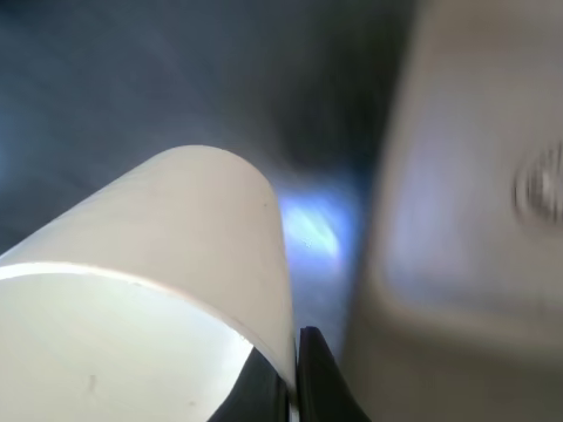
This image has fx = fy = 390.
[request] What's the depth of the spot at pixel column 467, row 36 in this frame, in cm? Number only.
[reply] 20.8
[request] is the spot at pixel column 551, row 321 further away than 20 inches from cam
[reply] no
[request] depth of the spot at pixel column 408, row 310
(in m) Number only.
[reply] 0.249
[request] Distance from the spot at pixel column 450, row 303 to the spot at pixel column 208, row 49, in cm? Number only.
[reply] 21.8
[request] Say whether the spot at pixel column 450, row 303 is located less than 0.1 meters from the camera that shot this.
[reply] no
